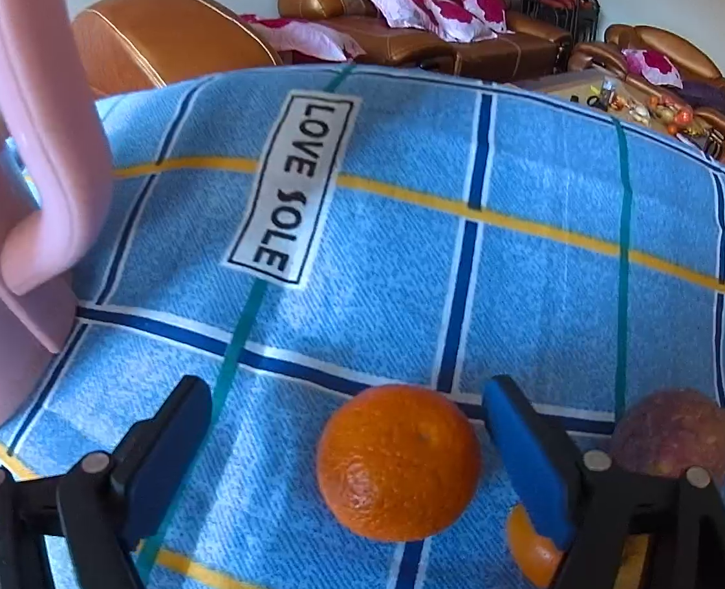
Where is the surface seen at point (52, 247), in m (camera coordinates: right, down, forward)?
(-0.097, -0.014, 0.095)

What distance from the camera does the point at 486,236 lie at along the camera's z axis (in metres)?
0.16

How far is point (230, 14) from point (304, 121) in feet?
2.66

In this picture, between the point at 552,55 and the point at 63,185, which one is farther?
the point at 552,55

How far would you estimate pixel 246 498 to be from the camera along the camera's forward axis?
108 millimetres

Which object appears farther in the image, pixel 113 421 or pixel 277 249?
pixel 277 249

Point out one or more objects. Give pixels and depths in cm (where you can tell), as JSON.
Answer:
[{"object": "smaller orange", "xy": [531, 551], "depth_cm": 8.8}, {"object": "purplish passion fruit", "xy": [674, 434]}, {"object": "large orange", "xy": [398, 463], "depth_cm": 9.2}]

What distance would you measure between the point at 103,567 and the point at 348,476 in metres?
0.06

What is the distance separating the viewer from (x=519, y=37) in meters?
2.11

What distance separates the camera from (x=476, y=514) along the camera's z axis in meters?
0.11

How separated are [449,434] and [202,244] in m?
0.12

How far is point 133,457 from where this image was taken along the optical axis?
0.07 metres

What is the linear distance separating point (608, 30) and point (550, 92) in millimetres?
2419

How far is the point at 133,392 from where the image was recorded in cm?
12.7

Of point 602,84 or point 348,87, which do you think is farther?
point 602,84

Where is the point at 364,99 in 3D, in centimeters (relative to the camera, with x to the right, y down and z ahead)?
(0.2, -9.3, 17.3)

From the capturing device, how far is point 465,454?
0.321 ft

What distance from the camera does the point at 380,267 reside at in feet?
0.50
